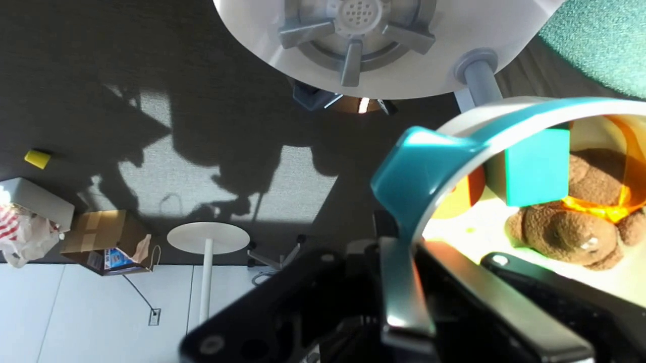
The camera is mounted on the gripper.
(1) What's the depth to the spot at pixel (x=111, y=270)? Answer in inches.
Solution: About 97.7 inches.
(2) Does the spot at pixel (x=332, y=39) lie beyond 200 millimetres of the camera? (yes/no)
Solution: yes
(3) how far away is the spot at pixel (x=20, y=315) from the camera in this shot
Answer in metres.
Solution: Close to 2.678 metres.
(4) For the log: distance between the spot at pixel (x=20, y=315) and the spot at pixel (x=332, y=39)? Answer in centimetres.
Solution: It's about 338.9 centimetres.
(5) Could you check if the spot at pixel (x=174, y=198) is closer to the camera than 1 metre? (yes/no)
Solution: no
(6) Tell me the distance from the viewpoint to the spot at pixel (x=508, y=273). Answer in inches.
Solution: Estimated at 4.6 inches.
